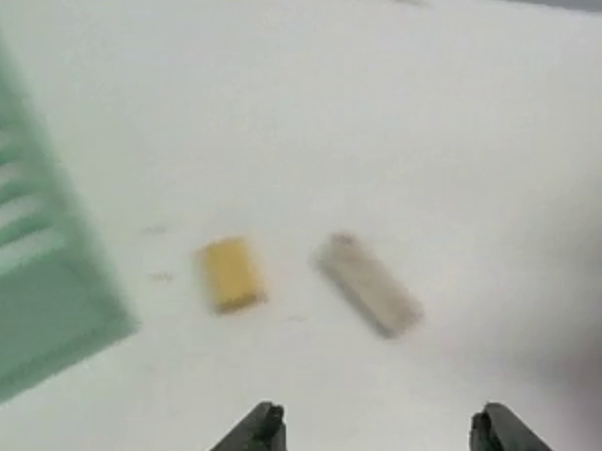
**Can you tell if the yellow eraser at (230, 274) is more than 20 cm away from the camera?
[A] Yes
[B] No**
[A]

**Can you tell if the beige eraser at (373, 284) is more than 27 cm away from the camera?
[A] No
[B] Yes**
[B]

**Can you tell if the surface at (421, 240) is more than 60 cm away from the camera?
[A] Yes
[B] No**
[B]

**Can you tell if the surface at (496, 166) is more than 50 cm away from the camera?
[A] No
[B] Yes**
[A]

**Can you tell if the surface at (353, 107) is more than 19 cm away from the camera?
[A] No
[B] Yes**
[B]

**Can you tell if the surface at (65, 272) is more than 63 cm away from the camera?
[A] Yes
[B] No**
[B]

